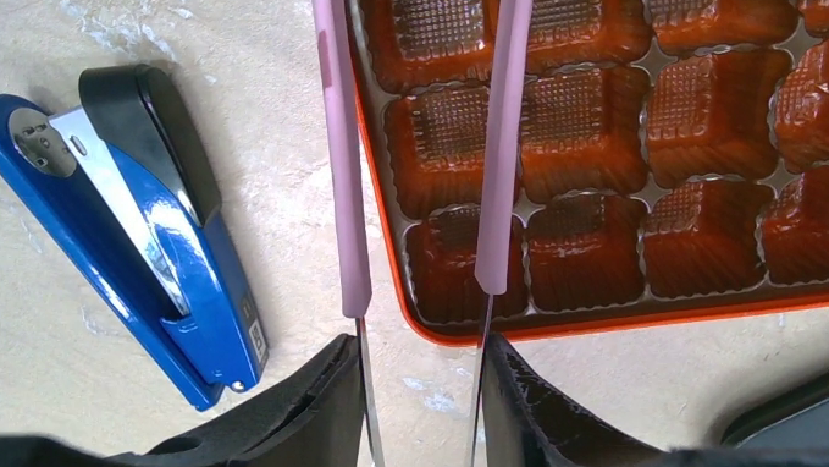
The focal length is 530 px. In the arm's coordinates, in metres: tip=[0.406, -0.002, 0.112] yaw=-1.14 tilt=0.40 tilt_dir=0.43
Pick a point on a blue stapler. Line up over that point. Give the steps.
Blue stapler: pixel (103, 165)
Spot straight below the gripper: (430, 257)
Offset right in the picture: about -0.126 m
Offset up in the picture: about 0.032 m
Picture right, in the arm's axes = (cos(yaw), sin(yaw)) = (cos(-1.14), sin(-1.14)) = (0.418, -0.909)
Picture up, in the arm's axes = (-sin(yaw), cos(yaw)) = (0.909, 0.418)
Move = offset right * picture right + offset up * picture up = -0.126 * (0.418, -0.909) + 0.032 * (0.909, 0.418) = (-0.024, 0.128) m
Target = tip + move = (0.406, -0.002) + (-0.024, 0.128) = (0.382, 0.126) m
Distance to move = sqrt((-0.024)^2 + 0.128^2) = 0.130 m
Lined up before the move (within 0.02 m)? 0.130 >= 0.02, so no
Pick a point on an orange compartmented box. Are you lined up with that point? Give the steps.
Orange compartmented box: pixel (742, 92)
Spot straight below the gripper: (430, 257)
Offset right in the picture: about 0.112 m
Offset up in the picture: about 0.061 m
Picture right, in the arm's axes = (cos(yaw), sin(yaw)) = (cos(-1.14), sin(-1.14)) = (0.418, -0.909)
Picture up, in the arm's axes = (-sin(yaw), cos(yaw)) = (0.909, 0.418)
Move = offset right * picture right + offset up * picture up = 0.112 * (0.418, -0.909) + 0.061 * (0.909, 0.418) = (0.102, -0.076) m
Target = tip + move = (0.406, -0.002) + (0.102, -0.076) = (0.508, -0.078) m
Distance to move = sqrt(0.102^2 + (-0.076)^2) = 0.127 m
Lined up (within 0.02 m)? 0.127 >= 0.02, so no
